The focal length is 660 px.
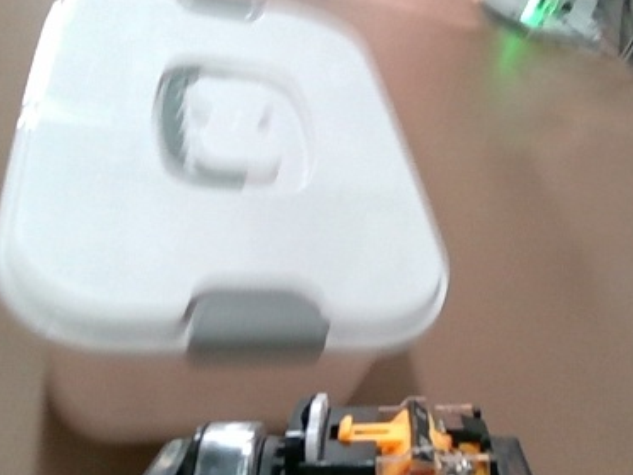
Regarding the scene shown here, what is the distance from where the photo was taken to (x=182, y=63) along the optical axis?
46.3 centimetres

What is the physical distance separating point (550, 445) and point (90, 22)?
18.00 inches

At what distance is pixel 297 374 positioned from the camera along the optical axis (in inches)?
13.77

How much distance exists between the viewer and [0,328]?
466mm

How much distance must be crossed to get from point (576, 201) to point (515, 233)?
124 mm

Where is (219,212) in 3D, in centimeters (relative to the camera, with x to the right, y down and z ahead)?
(-5.2, -1.4, 37.0)

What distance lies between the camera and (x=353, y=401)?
1.578ft

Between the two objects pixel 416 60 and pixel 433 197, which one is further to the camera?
pixel 416 60

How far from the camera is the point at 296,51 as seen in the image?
511mm

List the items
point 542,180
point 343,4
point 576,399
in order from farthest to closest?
point 343,4 → point 542,180 → point 576,399

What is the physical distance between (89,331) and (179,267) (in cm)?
5.3

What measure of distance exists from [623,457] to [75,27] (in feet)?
1.690

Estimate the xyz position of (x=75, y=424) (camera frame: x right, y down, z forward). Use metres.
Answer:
(-0.149, 0.116, 0.429)

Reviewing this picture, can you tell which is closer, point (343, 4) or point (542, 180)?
point (542, 180)

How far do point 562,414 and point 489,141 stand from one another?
375 millimetres

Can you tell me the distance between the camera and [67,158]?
1.215ft

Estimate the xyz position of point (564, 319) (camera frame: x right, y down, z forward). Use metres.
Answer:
(0.232, 0.077, 0.597)

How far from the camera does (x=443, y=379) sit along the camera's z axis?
20.37 inches

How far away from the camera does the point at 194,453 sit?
148 millimetres

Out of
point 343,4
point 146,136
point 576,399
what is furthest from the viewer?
point 343,4

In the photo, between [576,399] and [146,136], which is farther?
[576,399]

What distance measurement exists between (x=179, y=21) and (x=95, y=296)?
0.862 feet

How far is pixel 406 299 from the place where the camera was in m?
0.356
